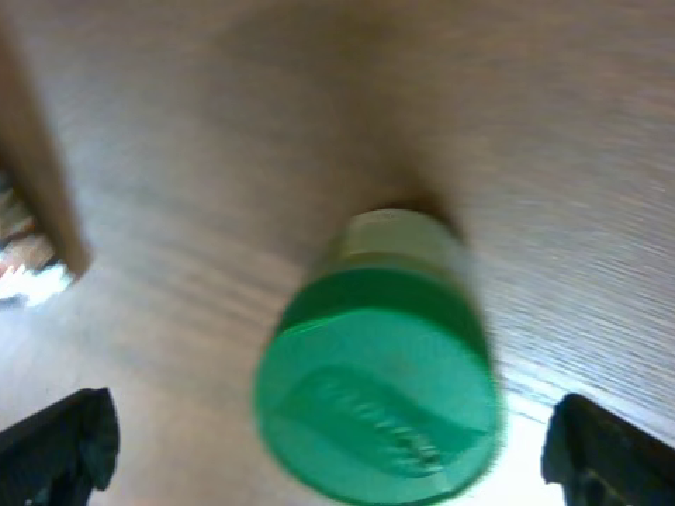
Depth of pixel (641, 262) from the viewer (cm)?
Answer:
About 17.5 centimetres.
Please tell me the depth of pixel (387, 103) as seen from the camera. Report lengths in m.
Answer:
0.169 metres or so.
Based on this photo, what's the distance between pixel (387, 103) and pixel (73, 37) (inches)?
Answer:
Around 5.1 inches.
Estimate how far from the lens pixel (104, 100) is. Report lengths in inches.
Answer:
7.3 inches, roughly.
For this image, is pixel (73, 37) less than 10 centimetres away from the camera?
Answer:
no
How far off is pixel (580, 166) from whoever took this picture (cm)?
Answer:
It's about 16.6 centimetres away.
